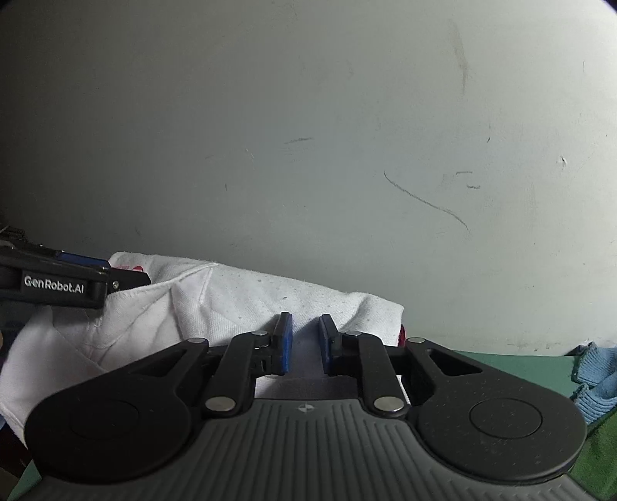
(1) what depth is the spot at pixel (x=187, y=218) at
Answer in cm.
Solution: Around 25.2 cm.
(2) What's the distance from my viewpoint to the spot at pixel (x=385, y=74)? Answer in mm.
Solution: Around 147 mm.
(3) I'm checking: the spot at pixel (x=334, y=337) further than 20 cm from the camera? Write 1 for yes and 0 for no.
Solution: 0
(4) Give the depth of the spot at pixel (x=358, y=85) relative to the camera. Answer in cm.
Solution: Around 15.6 cm.
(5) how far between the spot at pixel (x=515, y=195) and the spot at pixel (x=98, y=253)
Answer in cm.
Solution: Around 48.5 cm.
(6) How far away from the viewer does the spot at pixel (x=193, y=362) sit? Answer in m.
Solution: Around 0.074 m.
